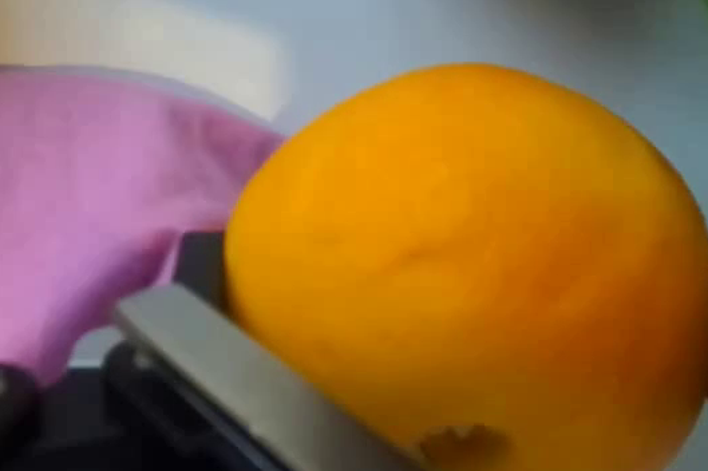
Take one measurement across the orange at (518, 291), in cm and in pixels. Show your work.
Physical span ~ 6.6 cm
Opposite edges: (298, 132), (695, 419)
Apparent span = sqrt((695 - 298)**2 + (419 - 132)**2) = 490 px
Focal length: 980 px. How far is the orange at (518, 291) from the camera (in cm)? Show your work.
Depth = focal length * physical span / apparent span = 980 * 6.6 / 490 = 13.2 cm
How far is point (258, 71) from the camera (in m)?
0.21
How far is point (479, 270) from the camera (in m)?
0.12
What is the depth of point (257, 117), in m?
0.21
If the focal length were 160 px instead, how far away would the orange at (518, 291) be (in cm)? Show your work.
Depth = focal length * physical span / apparent span = 160 * 6.6 / 490 = 2.2 cm
